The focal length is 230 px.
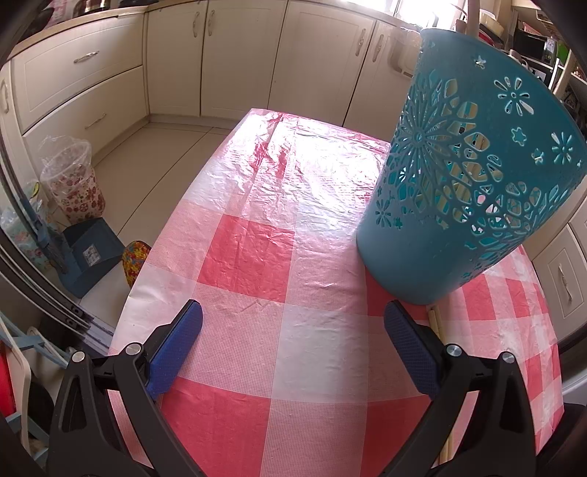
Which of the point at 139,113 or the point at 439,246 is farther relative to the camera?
the point at 139,113

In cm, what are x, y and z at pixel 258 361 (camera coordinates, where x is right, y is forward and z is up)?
(-1.7, 10.6, -6.5)

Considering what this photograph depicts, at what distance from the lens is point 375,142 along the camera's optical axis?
305 mm

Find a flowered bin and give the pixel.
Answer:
(73,180)

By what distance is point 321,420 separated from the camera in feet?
0.29

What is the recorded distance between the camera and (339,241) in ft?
0.56

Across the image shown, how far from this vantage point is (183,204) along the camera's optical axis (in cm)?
15.3

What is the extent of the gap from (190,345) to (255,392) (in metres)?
0.04

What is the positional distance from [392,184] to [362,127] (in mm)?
1014

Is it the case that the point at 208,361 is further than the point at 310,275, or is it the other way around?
the point at 310,275

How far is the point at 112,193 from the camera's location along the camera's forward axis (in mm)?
695

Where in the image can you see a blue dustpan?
(88, 253)

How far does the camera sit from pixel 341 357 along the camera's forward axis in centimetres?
11.5

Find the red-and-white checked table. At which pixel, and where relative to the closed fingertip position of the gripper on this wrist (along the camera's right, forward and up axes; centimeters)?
(257, 257), offset (-2.2, 1.5, 2.3)

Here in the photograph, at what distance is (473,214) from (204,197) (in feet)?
0.57

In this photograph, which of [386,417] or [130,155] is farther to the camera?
[130,155]

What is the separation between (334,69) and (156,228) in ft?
3.11

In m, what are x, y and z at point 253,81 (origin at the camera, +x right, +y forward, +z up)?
(-0.180, 0.858, 0.730)

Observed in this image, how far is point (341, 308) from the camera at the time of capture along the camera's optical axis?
136 mm

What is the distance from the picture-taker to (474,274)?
106 mm

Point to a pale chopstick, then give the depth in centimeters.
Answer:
[437,319], 14.0 centimeters

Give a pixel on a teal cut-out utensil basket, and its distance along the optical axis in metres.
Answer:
(470,176), 0.072 metres
